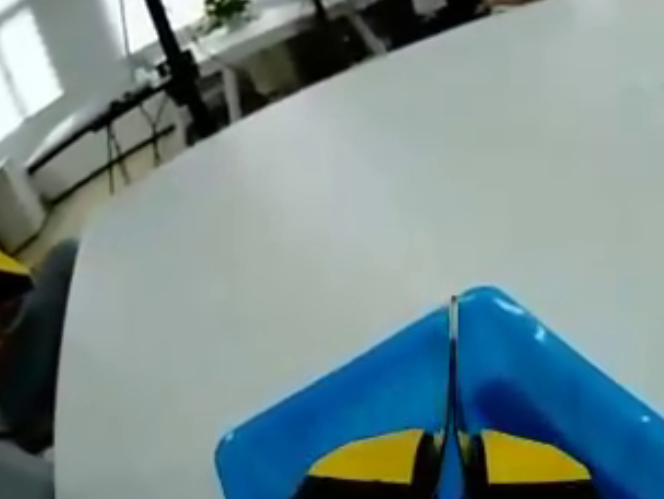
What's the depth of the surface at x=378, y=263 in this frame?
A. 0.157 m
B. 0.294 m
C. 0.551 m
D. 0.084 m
B.
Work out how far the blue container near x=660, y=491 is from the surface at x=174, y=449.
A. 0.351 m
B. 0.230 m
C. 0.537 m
B.
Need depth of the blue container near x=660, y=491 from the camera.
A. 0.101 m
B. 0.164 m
A.
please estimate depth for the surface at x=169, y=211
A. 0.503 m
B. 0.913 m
A.
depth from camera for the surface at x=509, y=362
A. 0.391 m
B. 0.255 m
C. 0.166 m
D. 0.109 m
C.
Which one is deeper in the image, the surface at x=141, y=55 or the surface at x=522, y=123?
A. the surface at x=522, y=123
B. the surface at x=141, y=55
B.
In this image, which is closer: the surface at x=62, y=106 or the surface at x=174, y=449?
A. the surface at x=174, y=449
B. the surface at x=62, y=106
A.
